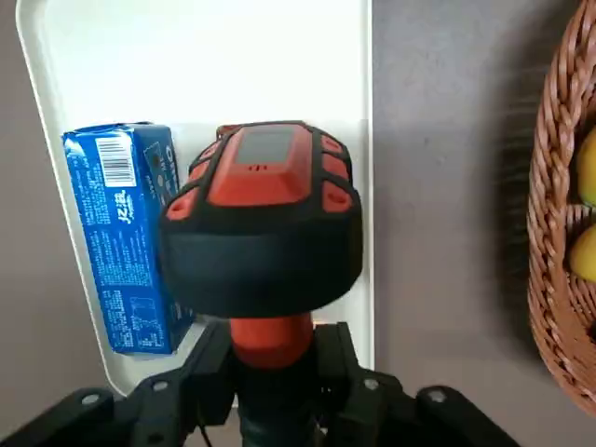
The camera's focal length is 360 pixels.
**Question:** The barcode scanner located at [265, 223] or the fruit basket located at [551, 242], farther from camera?
**Answer:** fruit basket

**Question:** How far apart, point to point, are the tray located at [213, 56] and the fruit basket located at [551, 242] in inches? Digits only.
**Answer:** 10.4

**Question:** Please tell me the depth of the tray located at [213, 56] as seen from the camera. [inches] Digits only.
**Answer:** 10.6

**Question:** How far off is the Oreo packet located at [116, 237] from whoever took this picture in inches? Digits only.
**Answer:** 10.3

